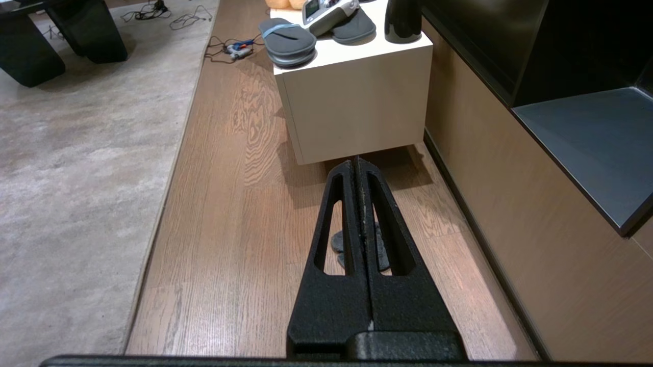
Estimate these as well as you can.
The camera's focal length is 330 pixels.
the spot at pixel (496, 261) camera distance: 0.76 m
distance camera to the spot at pixel (567, 130): 0.54 m
the spot at pixel (36, 66) distance from lens: 1.77 m
additional distance the spot at pixel (499, 300) beyond the spot at pixel (611, 151): 0.23 m
the spot at pixel (218, 210) to the spot at pixel (567, 130) straight line: 0.90 m
relative depth the spot at pixel (218, 210) wrt the spot at pixel (531, 221): 0.42 m
